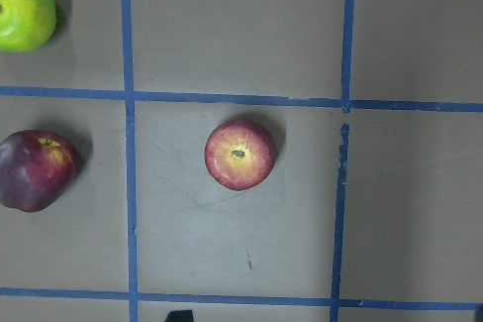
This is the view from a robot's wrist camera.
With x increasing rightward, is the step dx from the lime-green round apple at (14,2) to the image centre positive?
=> yes
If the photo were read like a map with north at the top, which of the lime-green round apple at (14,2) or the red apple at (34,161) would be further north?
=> the lime-green round apple
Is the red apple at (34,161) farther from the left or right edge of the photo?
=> right
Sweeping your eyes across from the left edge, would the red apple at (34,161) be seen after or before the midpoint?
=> before
